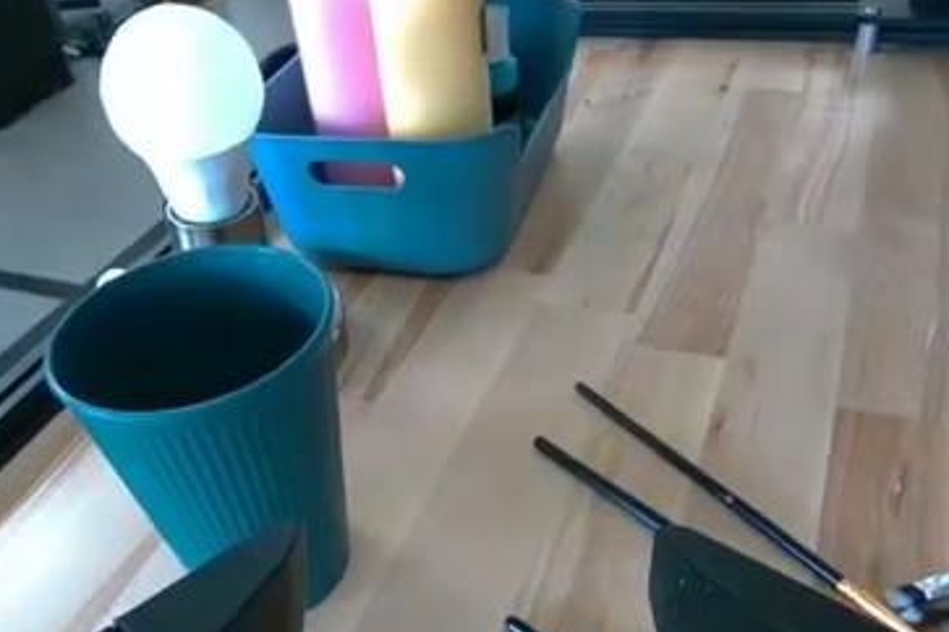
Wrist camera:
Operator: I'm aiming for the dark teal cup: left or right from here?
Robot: left
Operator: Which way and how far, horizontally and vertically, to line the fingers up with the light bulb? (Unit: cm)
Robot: left: 9.1 centimeters, up: 6.4 centimeters
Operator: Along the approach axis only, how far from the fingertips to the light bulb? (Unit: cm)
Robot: 22.2 centimeters
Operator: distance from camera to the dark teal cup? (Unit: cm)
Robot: 21.0 centimeters
